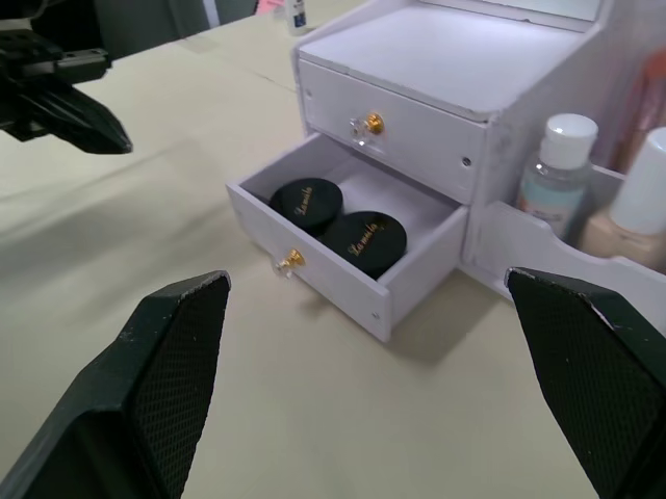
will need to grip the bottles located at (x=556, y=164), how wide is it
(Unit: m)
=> ~0.029 m.
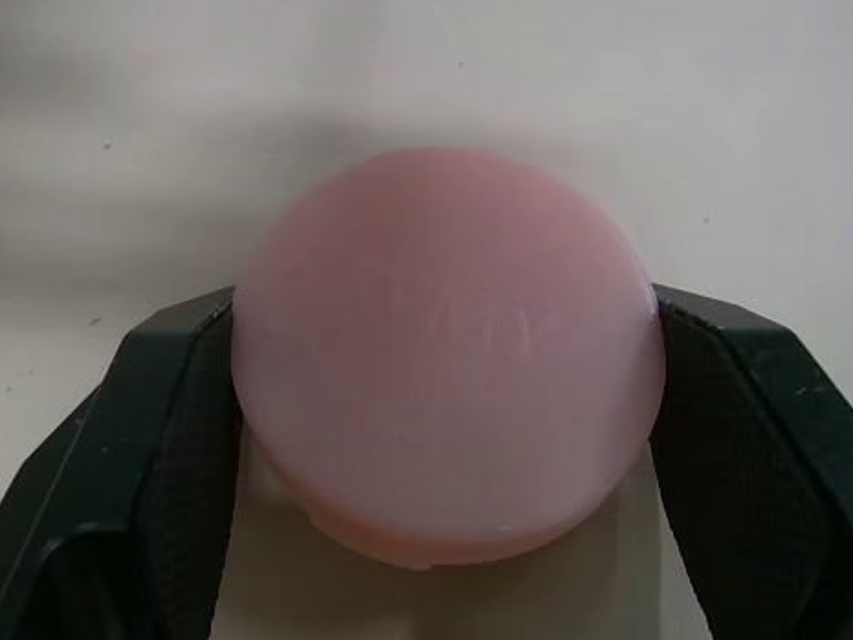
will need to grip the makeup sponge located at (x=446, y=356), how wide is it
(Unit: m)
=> ~0.048 m.
